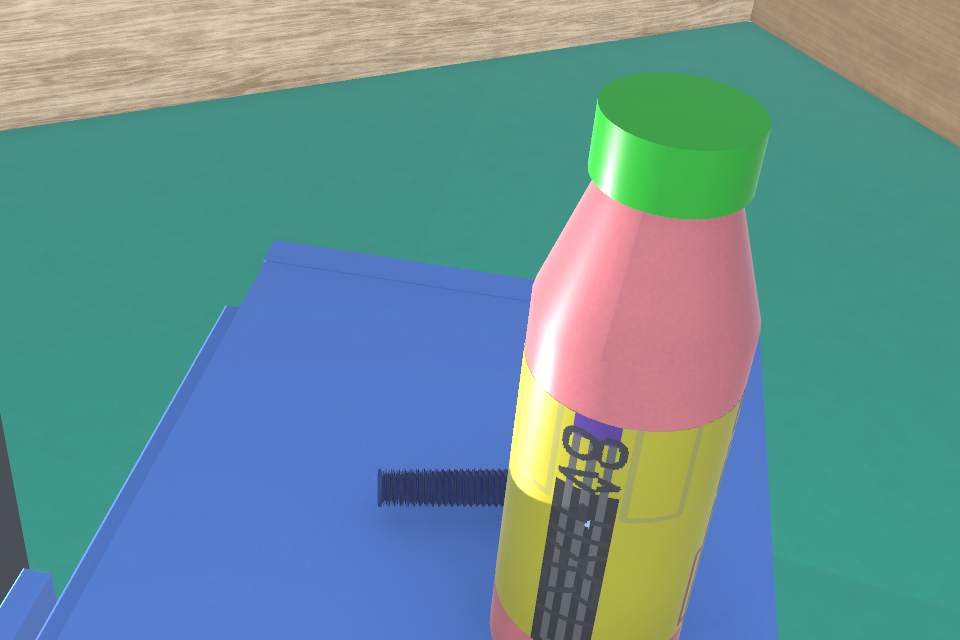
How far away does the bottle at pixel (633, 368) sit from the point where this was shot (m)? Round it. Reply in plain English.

Along the camera's viewing axis, the bottle at pixel (633, 368) is 0.2m out.

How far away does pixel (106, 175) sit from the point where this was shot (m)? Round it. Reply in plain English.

Along the camera's viewing axis, pixel (106, 175) is 3.0m out.

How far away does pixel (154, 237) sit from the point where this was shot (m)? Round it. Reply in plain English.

Along the camera's viewing axis, pixel (154, 237) is 2.8m out.

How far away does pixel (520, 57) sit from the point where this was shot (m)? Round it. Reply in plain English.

Along the camera's viewing axis, pixel (520, 57) is 3.8m out.

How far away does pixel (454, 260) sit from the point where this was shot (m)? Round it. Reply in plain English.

Along the camera's viewing axis, pixel (454, 260) is 2.8m out.

